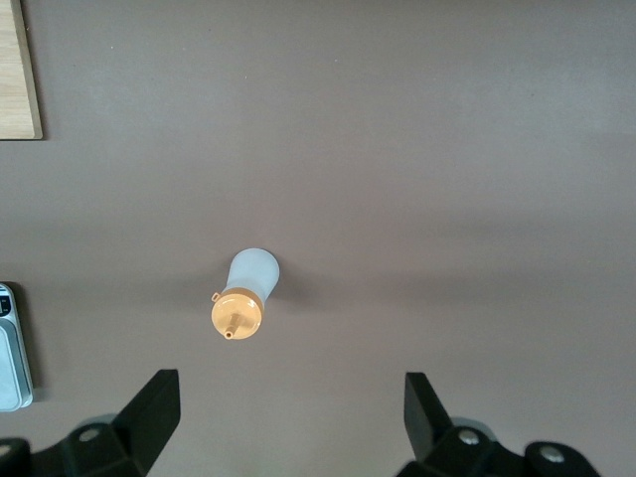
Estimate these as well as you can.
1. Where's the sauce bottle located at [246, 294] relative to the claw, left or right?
Left
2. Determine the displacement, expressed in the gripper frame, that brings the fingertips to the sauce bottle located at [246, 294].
Left: 0.065 m; down: 0.026 m; forward: 0.242 m
